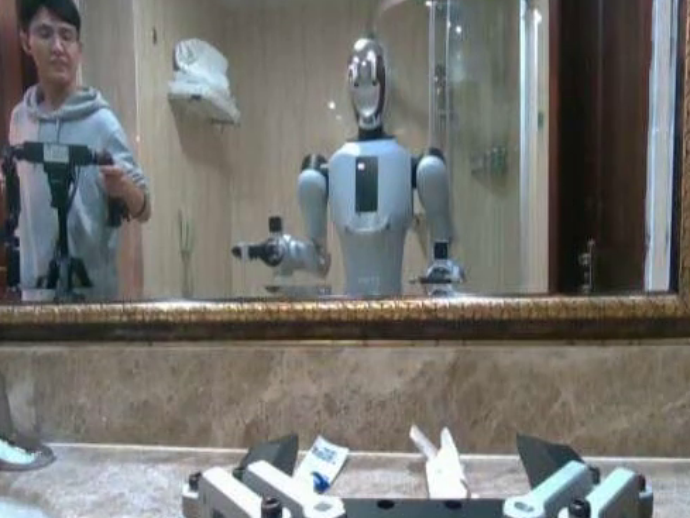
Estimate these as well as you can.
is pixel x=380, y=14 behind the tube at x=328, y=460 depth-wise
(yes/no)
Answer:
Yes.
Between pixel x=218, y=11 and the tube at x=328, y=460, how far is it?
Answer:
~2.98 m.
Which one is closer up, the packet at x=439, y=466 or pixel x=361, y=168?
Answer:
The packet at x=439, y=466.
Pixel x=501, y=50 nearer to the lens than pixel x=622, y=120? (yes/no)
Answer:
No.
